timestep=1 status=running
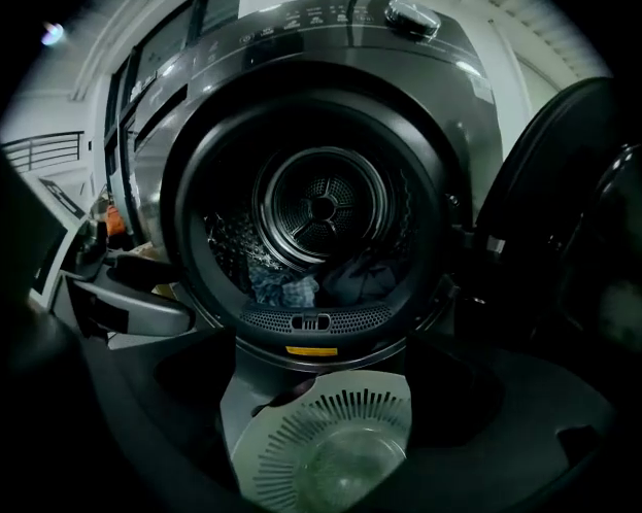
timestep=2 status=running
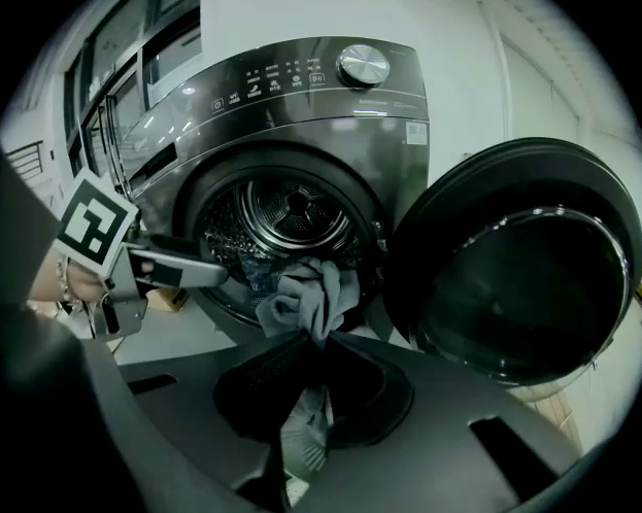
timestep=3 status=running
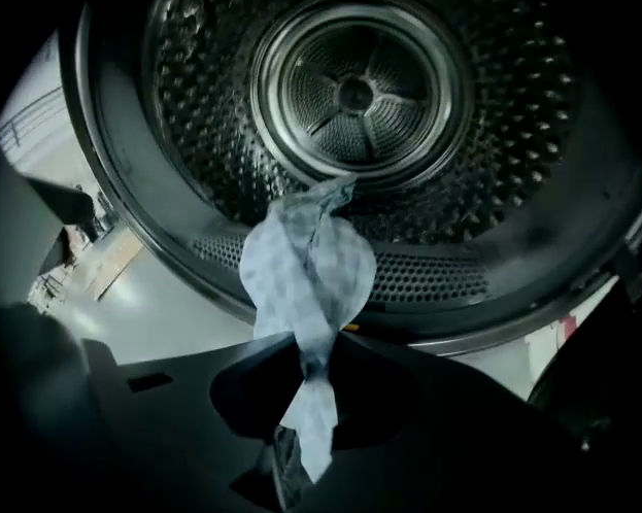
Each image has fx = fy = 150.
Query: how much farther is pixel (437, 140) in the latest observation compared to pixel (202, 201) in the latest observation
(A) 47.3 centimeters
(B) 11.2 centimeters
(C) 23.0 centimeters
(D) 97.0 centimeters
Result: B
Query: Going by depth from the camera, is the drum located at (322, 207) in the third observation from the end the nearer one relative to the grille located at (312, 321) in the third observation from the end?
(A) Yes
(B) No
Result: B
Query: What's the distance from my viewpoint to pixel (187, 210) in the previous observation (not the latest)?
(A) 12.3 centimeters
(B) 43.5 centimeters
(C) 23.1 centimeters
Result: C
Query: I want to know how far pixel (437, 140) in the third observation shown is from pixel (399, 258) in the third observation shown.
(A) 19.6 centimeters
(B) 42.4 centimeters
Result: B
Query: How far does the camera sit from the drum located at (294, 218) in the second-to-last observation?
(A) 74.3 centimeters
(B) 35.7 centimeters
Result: A
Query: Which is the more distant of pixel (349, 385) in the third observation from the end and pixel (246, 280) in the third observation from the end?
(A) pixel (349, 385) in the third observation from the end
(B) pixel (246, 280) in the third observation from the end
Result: B
